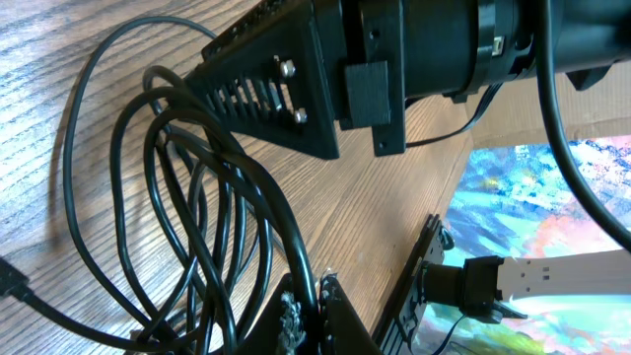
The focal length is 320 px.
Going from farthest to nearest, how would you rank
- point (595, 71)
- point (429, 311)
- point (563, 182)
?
point (563, 182) → point (429, 311) → point (595, 71)

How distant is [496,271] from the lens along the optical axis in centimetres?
42.8

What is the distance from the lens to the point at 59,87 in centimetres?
20.0

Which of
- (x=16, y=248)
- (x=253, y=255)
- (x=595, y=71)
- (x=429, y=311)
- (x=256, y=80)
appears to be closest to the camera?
(x=256, y=80)

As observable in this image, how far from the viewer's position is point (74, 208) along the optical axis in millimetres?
203

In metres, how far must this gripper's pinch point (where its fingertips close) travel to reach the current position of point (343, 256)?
0.335

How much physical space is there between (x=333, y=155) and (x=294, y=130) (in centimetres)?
2.0

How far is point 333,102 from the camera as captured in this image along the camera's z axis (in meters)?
0.125

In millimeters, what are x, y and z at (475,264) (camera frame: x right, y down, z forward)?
(228, 124, 457)

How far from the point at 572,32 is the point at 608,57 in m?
0.025

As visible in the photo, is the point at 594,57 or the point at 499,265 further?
the point at 499,265

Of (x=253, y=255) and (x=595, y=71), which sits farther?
(x=253, y=255)

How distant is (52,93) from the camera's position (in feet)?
0.648

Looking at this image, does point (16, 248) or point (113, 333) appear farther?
point (113, 333)

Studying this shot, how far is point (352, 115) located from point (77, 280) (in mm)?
205

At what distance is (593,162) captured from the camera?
2.728 feet

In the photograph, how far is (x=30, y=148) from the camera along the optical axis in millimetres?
188

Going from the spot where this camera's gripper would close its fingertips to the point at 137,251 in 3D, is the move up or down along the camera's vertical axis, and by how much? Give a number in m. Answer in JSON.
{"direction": "down", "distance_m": 0.020}

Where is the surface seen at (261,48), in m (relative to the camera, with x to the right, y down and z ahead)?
(-0.021, -0.049, 0.120)

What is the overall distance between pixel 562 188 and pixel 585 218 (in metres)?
0.115

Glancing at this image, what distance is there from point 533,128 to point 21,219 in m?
1.020

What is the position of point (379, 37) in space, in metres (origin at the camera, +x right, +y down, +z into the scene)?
(0.021, -0.047, 0.107)

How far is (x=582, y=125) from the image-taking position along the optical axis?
31.35 inches

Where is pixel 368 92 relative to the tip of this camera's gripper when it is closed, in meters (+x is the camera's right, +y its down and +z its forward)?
(0.020, -0.065, 0.021)

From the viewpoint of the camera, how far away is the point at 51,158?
7.70 inches

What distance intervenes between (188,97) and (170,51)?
0.149 m

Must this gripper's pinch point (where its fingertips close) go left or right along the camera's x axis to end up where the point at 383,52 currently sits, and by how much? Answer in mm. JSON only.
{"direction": "right", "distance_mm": 24}
